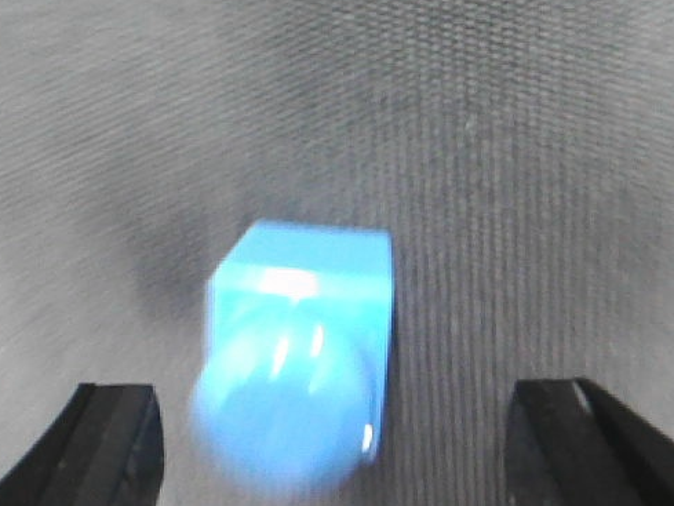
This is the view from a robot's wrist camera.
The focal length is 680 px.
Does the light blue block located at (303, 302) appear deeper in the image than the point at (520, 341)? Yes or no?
no
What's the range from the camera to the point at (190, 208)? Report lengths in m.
Maybe 0.15 m.
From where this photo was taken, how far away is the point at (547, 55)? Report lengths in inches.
The point at (547, 55) sits about 5 in away.
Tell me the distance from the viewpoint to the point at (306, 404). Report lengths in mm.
It's 105 mm away.
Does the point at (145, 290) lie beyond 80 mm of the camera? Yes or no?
yes
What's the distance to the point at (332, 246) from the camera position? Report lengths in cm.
About 13 cm.
